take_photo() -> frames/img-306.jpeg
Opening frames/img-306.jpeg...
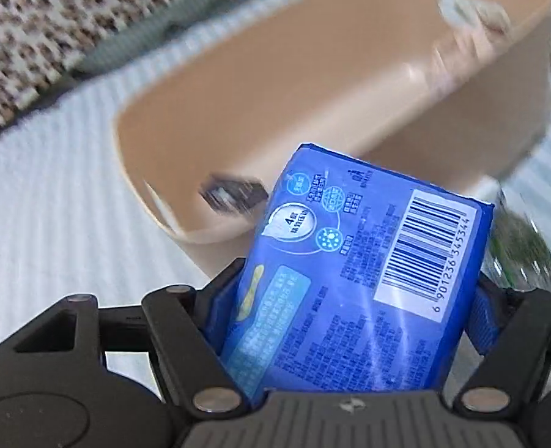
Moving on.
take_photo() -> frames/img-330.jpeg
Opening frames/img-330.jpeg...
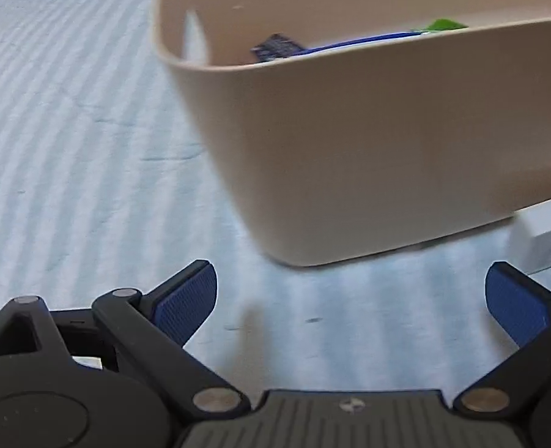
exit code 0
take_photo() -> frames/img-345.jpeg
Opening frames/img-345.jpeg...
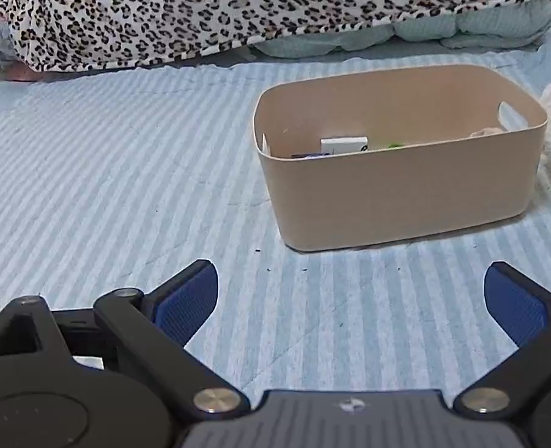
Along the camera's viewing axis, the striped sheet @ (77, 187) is 0.591m out.
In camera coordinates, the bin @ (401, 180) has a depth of 0.390m.
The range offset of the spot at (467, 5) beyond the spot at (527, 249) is 0.366m.
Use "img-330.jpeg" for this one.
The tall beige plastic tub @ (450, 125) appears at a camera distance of 0.133m.
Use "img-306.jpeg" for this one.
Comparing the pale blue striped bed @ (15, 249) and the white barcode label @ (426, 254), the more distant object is the pale blue striped bed.
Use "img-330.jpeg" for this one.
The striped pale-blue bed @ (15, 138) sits 0.300m from the camera.
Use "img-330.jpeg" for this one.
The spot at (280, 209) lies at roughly 0.165m from the camera.
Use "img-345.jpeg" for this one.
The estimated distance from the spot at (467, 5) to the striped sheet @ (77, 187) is 0.778m.
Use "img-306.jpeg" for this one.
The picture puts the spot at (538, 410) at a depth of 0.054m.
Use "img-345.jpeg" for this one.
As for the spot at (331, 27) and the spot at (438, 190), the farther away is the spot at (331, 27).
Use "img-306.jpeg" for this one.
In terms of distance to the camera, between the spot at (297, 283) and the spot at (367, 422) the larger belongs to the spot at (297, 283).
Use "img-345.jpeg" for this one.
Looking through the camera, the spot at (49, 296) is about 0.435m away.
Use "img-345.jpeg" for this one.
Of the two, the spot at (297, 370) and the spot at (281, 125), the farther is the spot at (281, 125).
